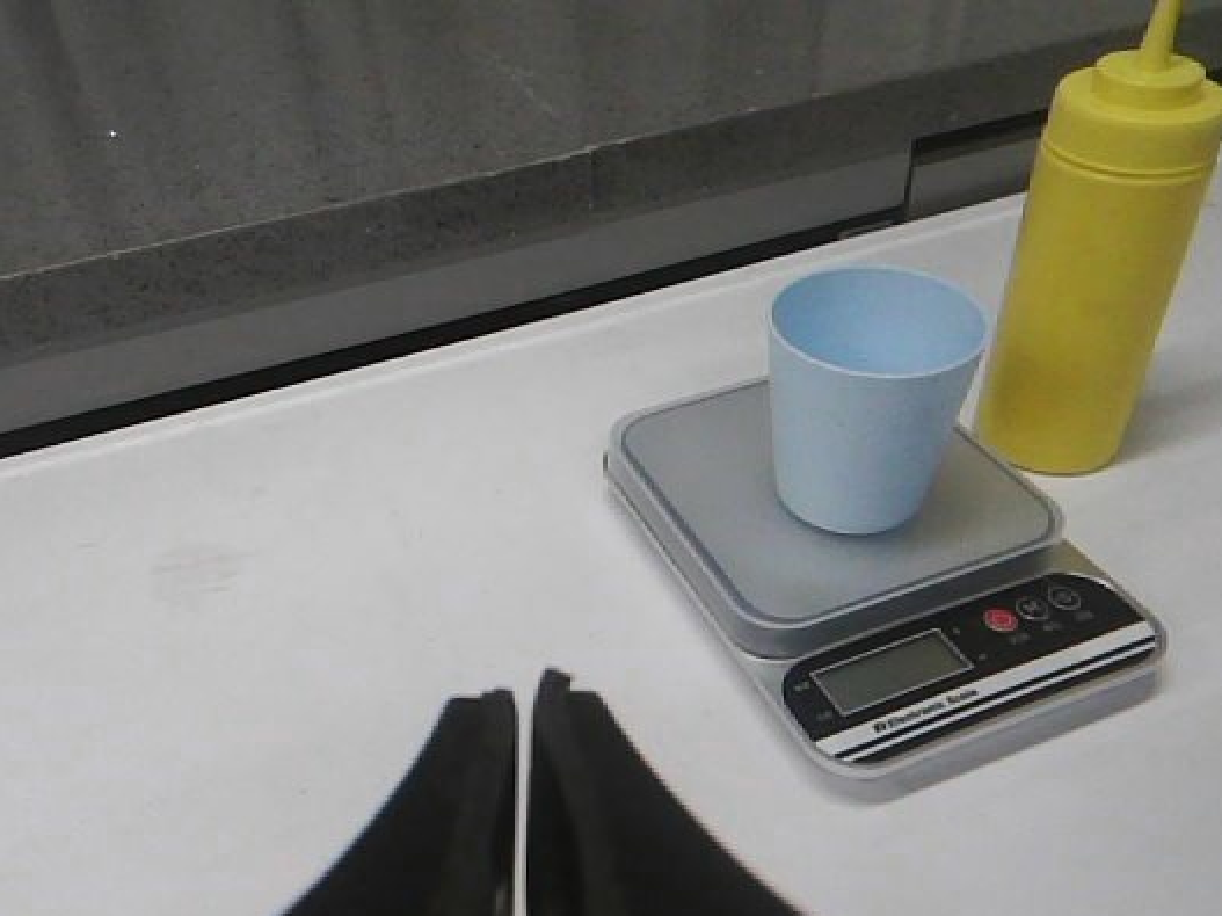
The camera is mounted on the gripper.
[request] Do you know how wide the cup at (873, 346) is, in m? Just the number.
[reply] 0.065
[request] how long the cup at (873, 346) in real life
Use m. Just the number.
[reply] 0.100
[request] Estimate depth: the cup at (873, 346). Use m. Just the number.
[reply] 0.447
